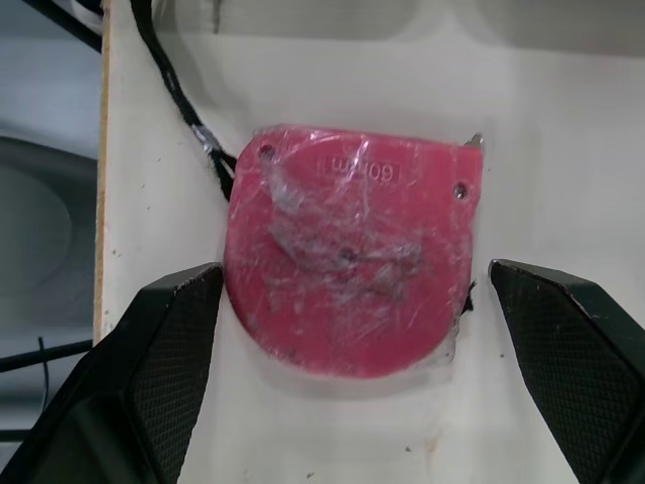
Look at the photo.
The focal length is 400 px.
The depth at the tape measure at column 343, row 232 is 87mm.
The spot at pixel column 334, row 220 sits 87mm from the camera.
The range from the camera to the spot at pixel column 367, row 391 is 102mm.
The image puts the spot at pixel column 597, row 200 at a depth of 106mm.
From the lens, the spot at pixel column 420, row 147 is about 90mm away.
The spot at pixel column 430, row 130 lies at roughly 105mm from the camera.
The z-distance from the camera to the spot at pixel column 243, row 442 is 100mm.
